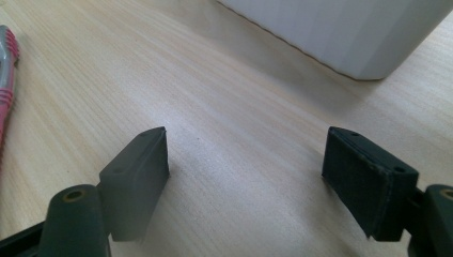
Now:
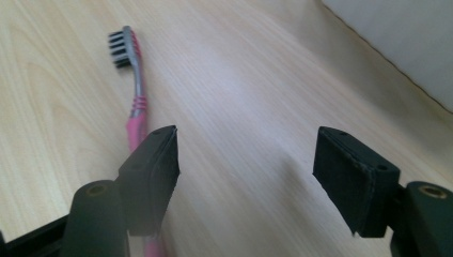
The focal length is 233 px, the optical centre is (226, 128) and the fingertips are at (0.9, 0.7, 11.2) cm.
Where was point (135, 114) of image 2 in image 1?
out of view
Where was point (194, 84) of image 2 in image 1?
[77, 76]
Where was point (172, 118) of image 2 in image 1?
[44, 112]
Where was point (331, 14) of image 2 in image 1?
[223, 7]
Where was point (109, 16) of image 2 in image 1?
out of view
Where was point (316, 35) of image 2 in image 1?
[209, 24]
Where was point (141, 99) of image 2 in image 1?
[3, 91]
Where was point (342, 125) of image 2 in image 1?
[238, 98]
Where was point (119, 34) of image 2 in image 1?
out of view
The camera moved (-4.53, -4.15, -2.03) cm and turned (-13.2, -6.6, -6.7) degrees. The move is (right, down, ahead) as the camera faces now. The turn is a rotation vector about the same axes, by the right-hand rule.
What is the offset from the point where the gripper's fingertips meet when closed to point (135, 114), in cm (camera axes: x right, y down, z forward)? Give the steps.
In image 1: out of view, so can't triangulate
Depth ~ 13.9 cm
Right of the camera = (x - centre x) * depth / focal length = (135 - 226) * 13.9 / 233 = -5.4 cm
Down from the camera = (y - centre y) * depth / focal length = (114 - 128) * 13.9 / 233 = -0.8 cm
From the fingertips = (right, down, depth) - fingertips = (-5.4, -0.8, 13.9) - (0.9, 0.7, 11.2) = (-6.3, -1.5, 2.7) cm
Is that point where the fingertips would close? no
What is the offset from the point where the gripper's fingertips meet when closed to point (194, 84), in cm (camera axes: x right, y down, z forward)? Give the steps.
In image 1: (77, 76)
Lens distortion: small
Corrected for the turn = (77, 76) rotated by (13.2, 6.6, 6.7) degrees = (111, 5)
Shift in x = 111 - 194 = -83 px
Pixels from centre = 111 - 226 = -115 px
Depth = (focal length * move right - pixels from centre * move ahead) / shift = (233 * (-4.53) - (-115) * (-2.03)) / (-83) = (-1055.49 - 233.45) / (-83) = -1288.94 / (-83) = 15.5 cm
Right of the camera = (x - centre x) * depth / focal length = (194 - 226) * 15.5 / 233 = -2.1 cm
Down from the camera = (y - centre y) * depth / focal length = (84 - 128) * 15.5 / 233 = -2.9 cm
From the fingertips = (right, down, depth) - fingertips = (-2.1, -2.9, 15.5) - (0.9, 0.7, 11.2) = (-3.0, -3.6, 4.3) cm
Is that point where the fingertips would close? no
